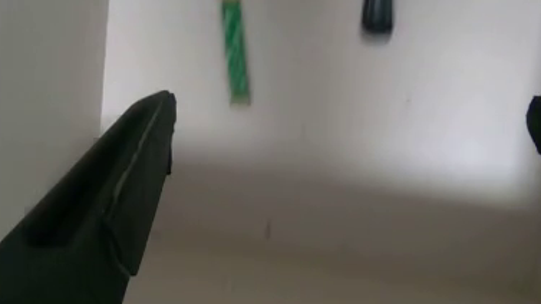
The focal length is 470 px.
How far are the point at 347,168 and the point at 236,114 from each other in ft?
0.294

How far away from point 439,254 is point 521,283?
64mm

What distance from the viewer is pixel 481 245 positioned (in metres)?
0.332

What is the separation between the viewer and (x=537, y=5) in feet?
0.967

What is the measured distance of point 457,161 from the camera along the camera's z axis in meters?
0.326

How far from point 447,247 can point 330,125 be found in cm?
12.3

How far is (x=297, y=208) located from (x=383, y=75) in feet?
0.377

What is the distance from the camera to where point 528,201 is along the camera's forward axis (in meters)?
0.323

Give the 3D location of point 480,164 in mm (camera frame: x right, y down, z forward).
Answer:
(150, 9, 324)

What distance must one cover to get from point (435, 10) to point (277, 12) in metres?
0.110

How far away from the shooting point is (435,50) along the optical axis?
317 millimetres

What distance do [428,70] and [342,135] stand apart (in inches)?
3.02

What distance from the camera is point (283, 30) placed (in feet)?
1.076

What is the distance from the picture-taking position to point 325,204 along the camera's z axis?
0.343 m

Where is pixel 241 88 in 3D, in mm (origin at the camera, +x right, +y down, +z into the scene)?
(-20, -45, 333)

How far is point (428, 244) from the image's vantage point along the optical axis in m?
0.338

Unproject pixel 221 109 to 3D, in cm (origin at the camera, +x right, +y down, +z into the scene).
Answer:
(-3.4, -3.1, 34.2)

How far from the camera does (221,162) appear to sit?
348 mm
